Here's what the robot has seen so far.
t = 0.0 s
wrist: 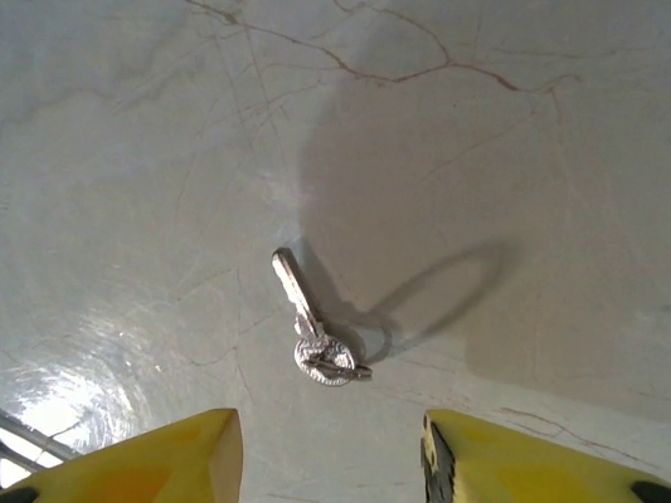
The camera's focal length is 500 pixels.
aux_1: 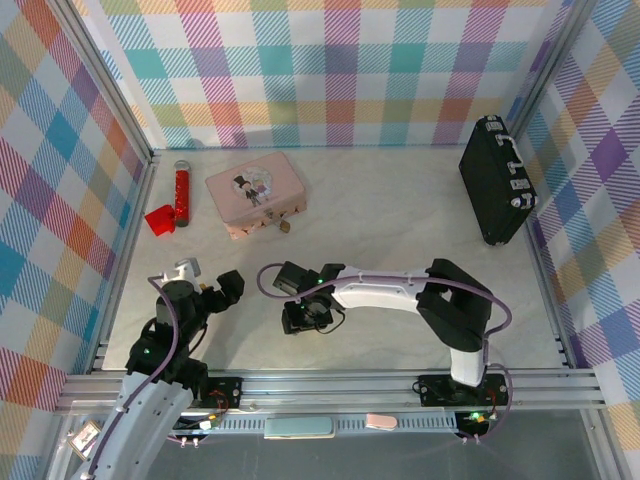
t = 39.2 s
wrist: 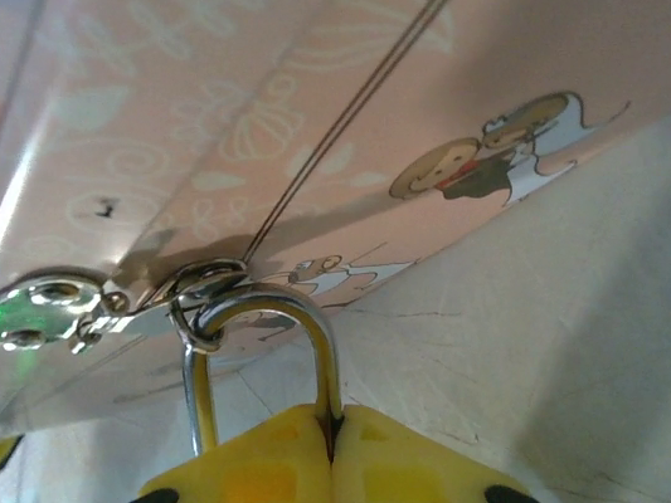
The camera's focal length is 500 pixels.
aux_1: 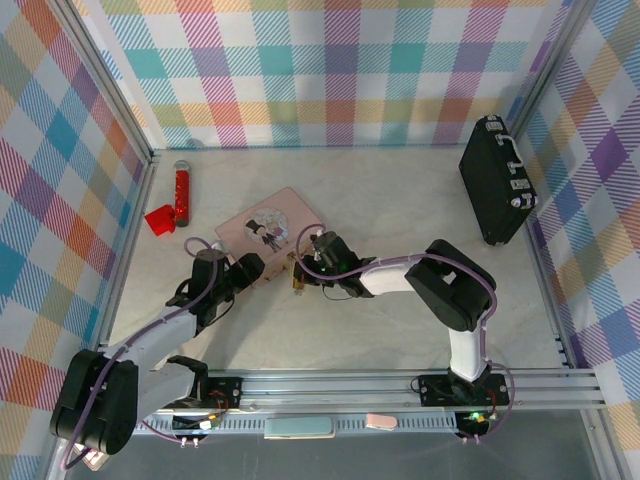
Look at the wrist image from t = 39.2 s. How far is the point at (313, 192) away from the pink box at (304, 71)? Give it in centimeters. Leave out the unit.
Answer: 2.3
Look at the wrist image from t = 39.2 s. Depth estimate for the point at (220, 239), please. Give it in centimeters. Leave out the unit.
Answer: 7.3
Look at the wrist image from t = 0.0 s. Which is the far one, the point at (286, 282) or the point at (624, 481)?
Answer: point at (286, 282)
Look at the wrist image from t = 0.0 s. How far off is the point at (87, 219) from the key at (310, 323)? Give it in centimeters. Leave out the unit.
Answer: 6.2
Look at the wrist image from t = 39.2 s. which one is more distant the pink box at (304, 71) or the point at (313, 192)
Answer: point at (313, 192)
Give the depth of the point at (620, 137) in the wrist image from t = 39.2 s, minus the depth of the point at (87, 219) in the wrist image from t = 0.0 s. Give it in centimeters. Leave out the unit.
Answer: -3.7
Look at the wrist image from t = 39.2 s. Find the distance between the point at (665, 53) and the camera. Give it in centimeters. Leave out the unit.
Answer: 6.5
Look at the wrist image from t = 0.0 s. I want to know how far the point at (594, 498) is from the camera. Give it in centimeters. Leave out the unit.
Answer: 6.2
